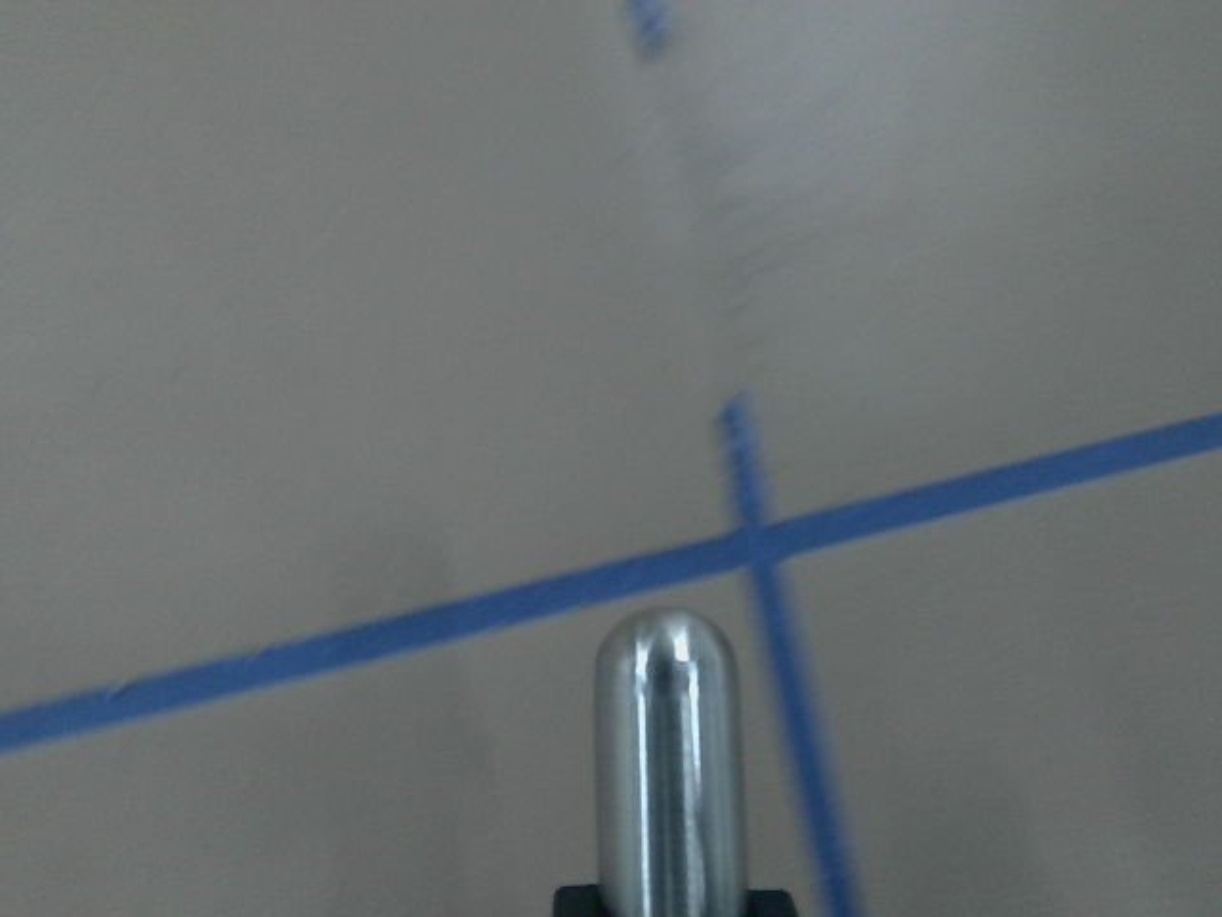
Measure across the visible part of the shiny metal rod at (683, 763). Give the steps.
True size ≈ 2.1 cm
Opposite edges: (598, 766), (739, 762)
Size in the image = √((739 - 598)² + (766 - 762)²) = 141 px
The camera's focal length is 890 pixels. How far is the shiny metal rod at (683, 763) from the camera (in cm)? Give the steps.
Depth = focal length × true size / size in the image = 890 × 2.1 / 141 = 13.3 cm
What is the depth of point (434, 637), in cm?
23.2
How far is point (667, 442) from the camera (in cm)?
24.6
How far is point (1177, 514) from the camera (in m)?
0.25
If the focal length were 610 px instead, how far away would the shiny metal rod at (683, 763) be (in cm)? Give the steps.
Depth = focal length × true size / size in the image = 610 × 2.1 / 141 = 9.1 cm
